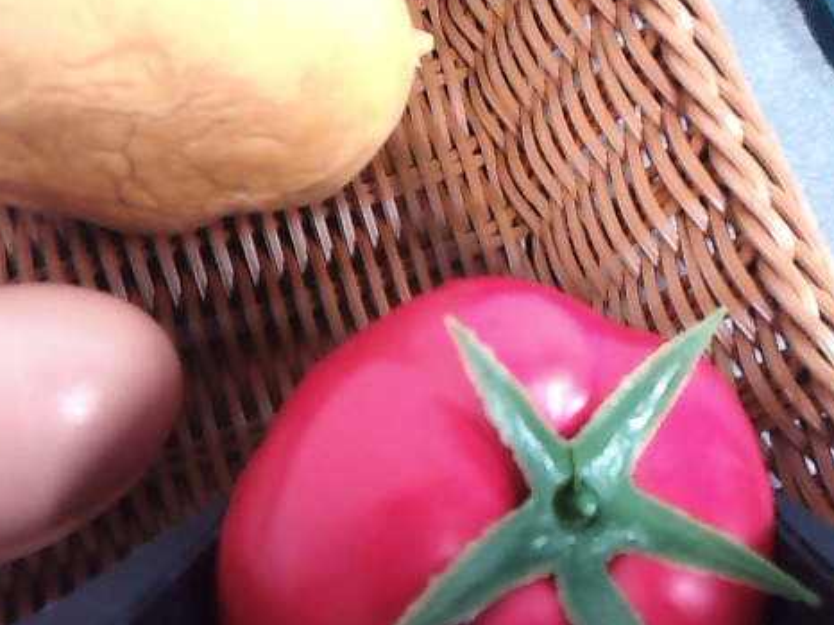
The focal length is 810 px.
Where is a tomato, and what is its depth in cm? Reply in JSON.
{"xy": [505, 602], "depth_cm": 8.9}
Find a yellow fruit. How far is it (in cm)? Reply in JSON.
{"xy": [147, 45], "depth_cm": 12.6}
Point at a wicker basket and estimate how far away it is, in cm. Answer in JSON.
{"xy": [666, 156], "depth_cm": 14.8}
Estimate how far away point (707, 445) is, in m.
0.10
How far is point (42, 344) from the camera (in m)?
0.13
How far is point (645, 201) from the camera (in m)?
0.15
